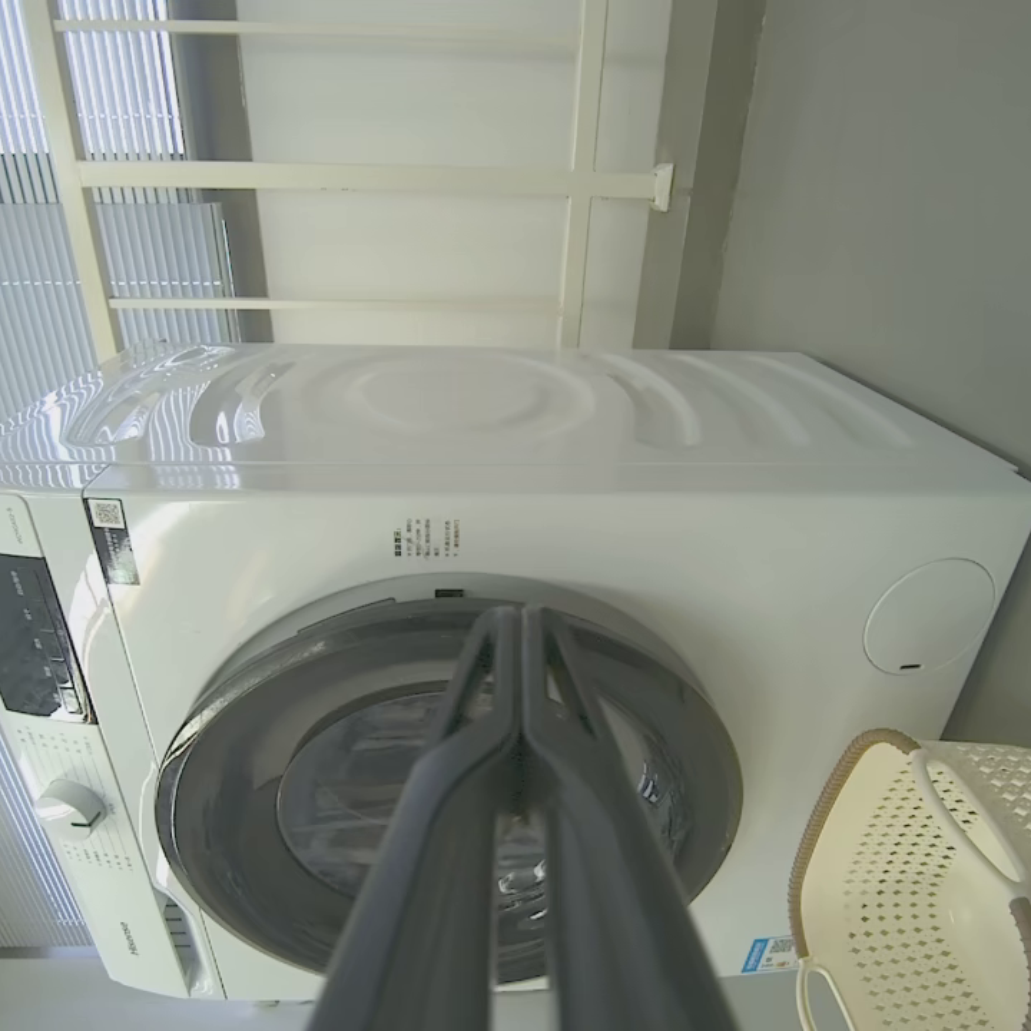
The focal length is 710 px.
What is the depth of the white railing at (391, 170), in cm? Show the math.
Real span ≈ 75.9 cm
Endpoints: (56, 180), (595, 165)
Span in the image = √((595 − 56)² + (180 − 165)²) = 539 px
Distance from the camera = focal length × real span / span in the image = 710 × 75.9 / 539 = 100.0 cm
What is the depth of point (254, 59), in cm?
97.9
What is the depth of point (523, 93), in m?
1.015
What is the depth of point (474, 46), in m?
0.987
